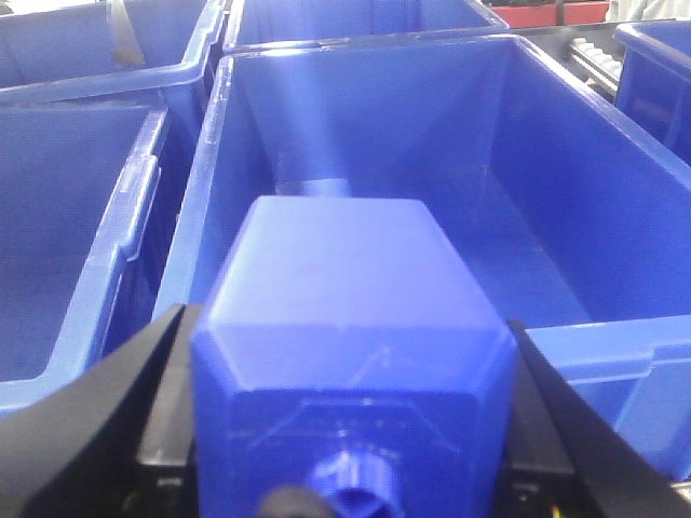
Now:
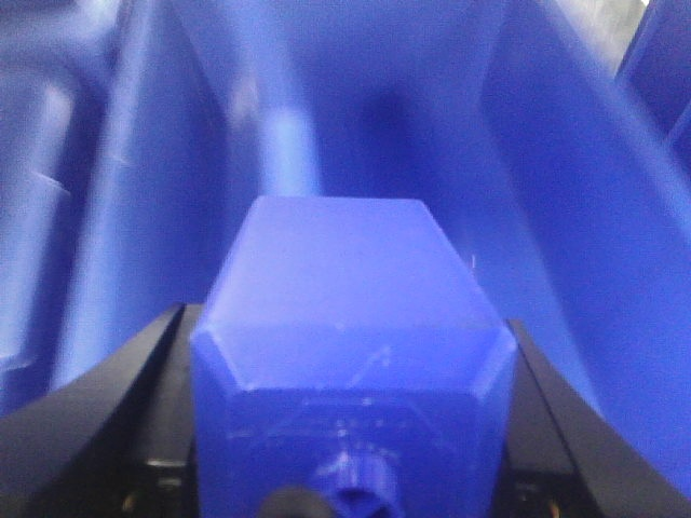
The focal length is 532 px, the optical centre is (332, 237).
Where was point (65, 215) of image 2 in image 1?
[156, 185]
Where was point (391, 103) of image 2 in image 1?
[414, 165]
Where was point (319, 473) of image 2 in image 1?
moved
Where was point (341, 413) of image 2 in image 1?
moved
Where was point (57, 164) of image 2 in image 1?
[154, 151]
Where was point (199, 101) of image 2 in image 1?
[255, 155]
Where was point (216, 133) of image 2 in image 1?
[266, 186]
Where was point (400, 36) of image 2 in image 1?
[419, 106]
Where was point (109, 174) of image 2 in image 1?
[196, 150]
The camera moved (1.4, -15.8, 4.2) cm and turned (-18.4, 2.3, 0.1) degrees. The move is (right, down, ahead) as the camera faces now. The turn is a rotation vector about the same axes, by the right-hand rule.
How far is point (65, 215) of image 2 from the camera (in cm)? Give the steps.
In image 1: (156, 185)
Lens distortion: small
Corrected for the turn = (156, 185) rotated by (18.4, -2.3, -0.1) degrees = (114, -2)
Parallax in y = -2 - 215 = -217 px
Pixels from centre = -2 - 237 = -239 px
Depth = (focal length × move down - pixels from centre × move ahead) / parallax = (532 × (-15.8) - (-239) × 4.2) / (-217) = (-8405.6 - (-1003.8)) / (-217) = -7401.8 / (-217) = 34.1 cm
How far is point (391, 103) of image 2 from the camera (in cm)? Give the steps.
In image 1: (414, 165)
Lens distortion: small
Corrected for the turn = (414, 165) rotated by (18.4, -2.3, -0.1) degrees = (399, -23)
Parallax in y = -23 - 103 = -126 px
Pixels from centre = -23 - 237 = -260 px
Depth = (focal length × move down - pixels from centre × move ahead) / parallax = (532 × (-15.8) - (-260) × 4.2) / (-126) = (-8405.6 - (-1092)) / (-126) = -7313.6 / (-126) = 58.0 cm
